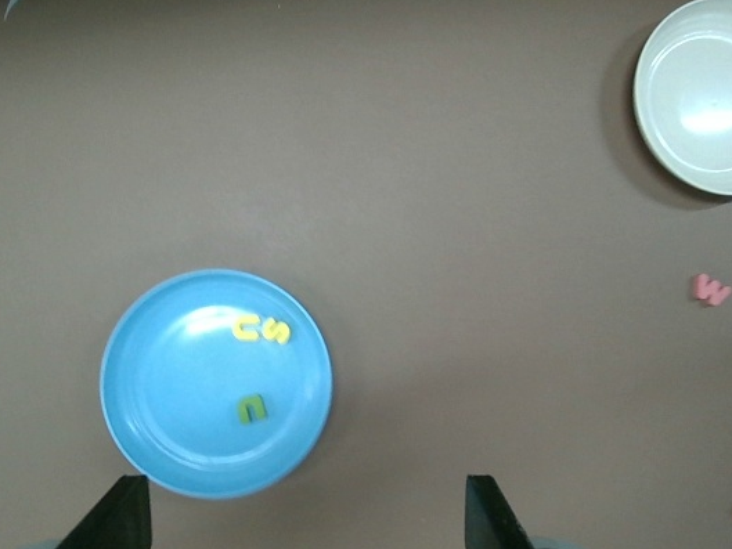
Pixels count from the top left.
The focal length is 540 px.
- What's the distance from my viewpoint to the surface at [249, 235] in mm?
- 492 mm, roughly.
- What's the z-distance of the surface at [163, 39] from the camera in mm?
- Depth: 492 mm.
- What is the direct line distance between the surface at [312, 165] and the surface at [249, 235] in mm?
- That's roughly 88 mm.
